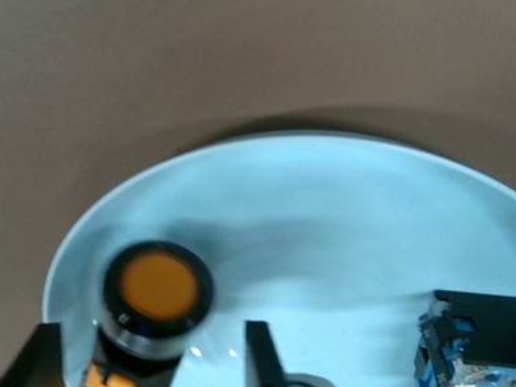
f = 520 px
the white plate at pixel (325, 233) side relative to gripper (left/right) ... Right.
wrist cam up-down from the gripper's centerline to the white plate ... Up by 0.04 m.
